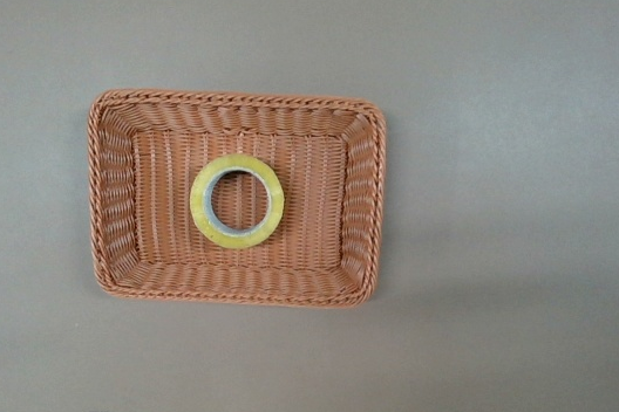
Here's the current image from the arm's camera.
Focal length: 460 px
Input: Please work out how wide the brown basket is.
A. 36.1 inches
B. 14.9 inches
C. 9.6 inches
D. 23.2 inches
Output: C
Input: the tape how wide
A. 4.4 inches
B. 2.9 inches
Output: A
Input: At what distance from the camera does the brown basket appear?
A. 11.8 inches
B. 22.8 inches
Output: B
